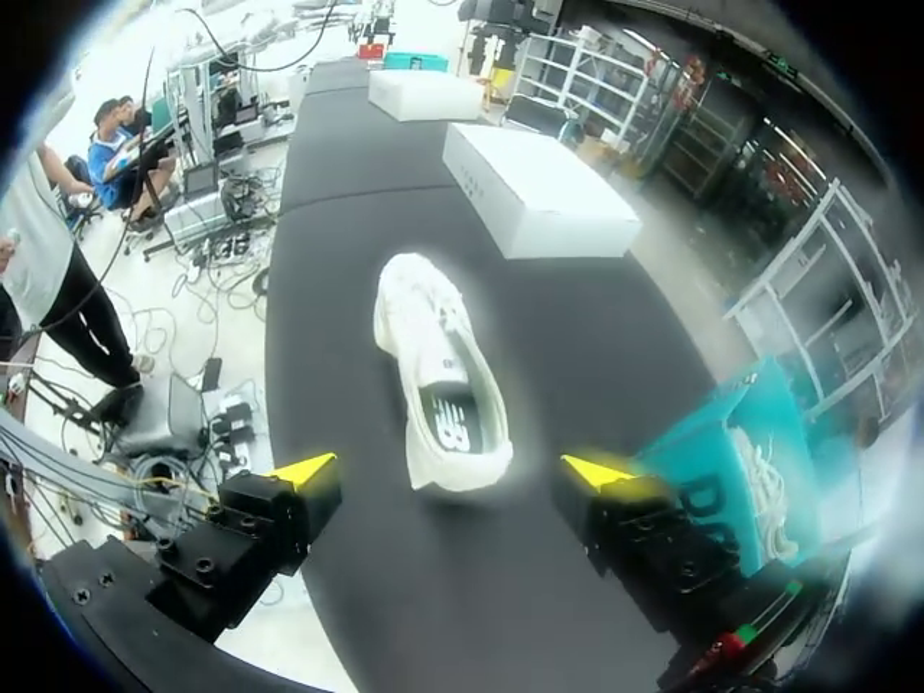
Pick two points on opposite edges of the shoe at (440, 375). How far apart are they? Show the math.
Real size: about 7.6 cm
Endpoints: (402, 385), (487, 364)
Size in the image = sqrt((487 - 402)^2 + (385 - 364)^2) = 88 px
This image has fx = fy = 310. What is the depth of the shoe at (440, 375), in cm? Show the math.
Depth = focal length * real size / size in the image = 310 * 7.6 / 88 = 26.8 cm
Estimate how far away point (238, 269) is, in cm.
130.7
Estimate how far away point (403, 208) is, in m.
0.506
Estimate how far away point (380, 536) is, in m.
0.250
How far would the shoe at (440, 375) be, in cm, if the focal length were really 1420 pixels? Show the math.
Depth = focal length * real size / size in the image = 1420 * 7.6 / 88 = 122.6 cm
